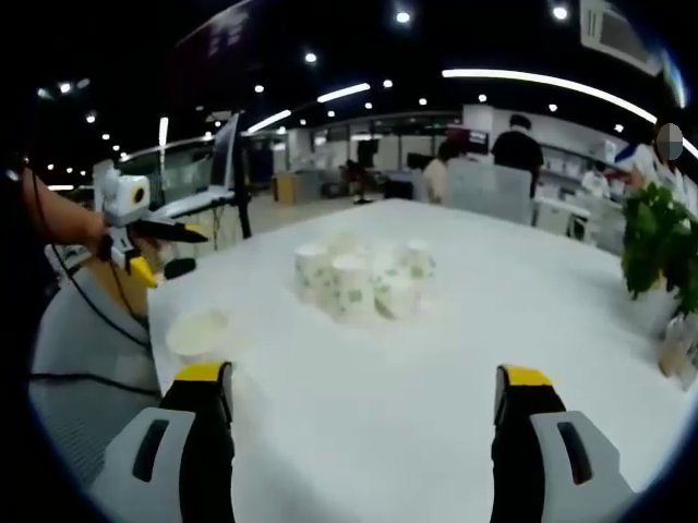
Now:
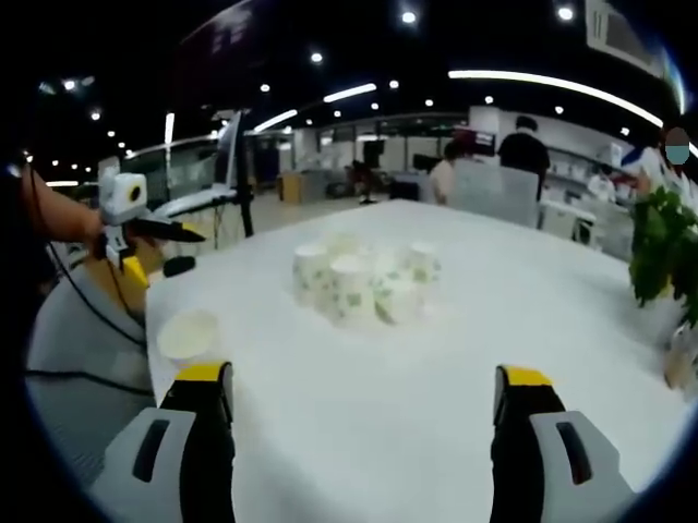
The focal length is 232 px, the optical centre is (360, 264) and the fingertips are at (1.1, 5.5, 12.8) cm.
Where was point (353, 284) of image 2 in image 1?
[354, 281]
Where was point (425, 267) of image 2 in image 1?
[422, 264]
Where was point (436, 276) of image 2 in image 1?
[432, 273]
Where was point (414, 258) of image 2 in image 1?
[411, 256]
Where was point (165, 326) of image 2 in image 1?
[173, 324]
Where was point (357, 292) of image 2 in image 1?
[357, 289]
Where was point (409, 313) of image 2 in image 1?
[407, 308]
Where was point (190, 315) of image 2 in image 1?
[200, 312]
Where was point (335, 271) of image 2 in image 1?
[336, 269]
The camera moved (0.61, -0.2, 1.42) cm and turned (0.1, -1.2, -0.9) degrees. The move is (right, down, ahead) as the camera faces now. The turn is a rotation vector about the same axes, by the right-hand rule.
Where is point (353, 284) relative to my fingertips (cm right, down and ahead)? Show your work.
Match in image 1: (354, 281)
Lens distortion: small
Corrected for the turn = (354, 281) rotated by (-0.1, 1.2, 0.9) degrees = (359, 281)
Shift in x = 359 - 353 = 6 px, too small to triangulate
Depth ≈ 27.5 cm
Right of the camera = (x - centre x) × depth / focal length = (353 - 360) × 27.5 / 232 = -0.8 cm
Down from the camera = (y - centre y) × depth / focal length = (284 - 264) × 27.5 / 232 = 2.4 cm
Offset = (right, down, depth) - fingertips = (-0.8, 2.4, 27.5) - (1.1, 5.5, 12.8) = (-1.9, -3.1, 14.7) cm
Between the fingers? no
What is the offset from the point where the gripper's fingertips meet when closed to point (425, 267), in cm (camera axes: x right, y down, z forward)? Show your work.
Match in image 1: (422, 264)
Lens distortion: small
Corrected for the turn = (422, 264) rotated by (-0.1, 1.2, 0.9) degrees = (427, 265)
Shift in x = 427 - 425 = 2 px, too small to triangulate
Depth ≈ 33.0 cm
Right of the camera ≈ 9.6 cm
Down from the camera ≈ 0.4 cm
Offset = (right, down, depth) - fingertips = (9.6, 0.4, 33.0) - (1.1, 5.5, 12.8) = (8.5, -5.1, 20.2) cm
Between the fingers? no
